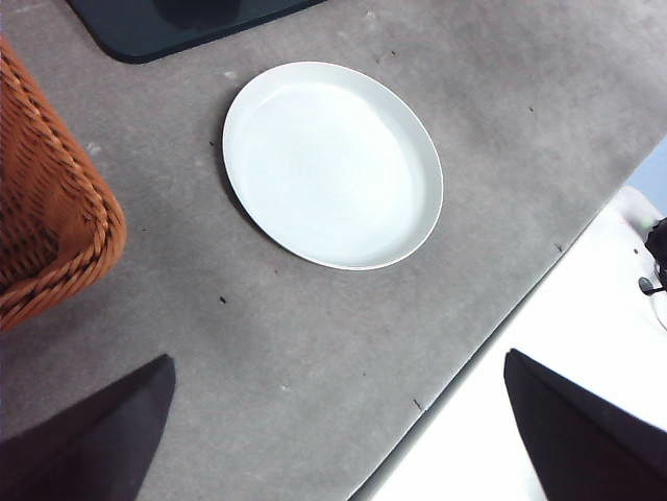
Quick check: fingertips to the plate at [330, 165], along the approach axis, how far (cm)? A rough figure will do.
Estimated 29 centimetres.

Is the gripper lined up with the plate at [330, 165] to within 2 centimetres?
yes

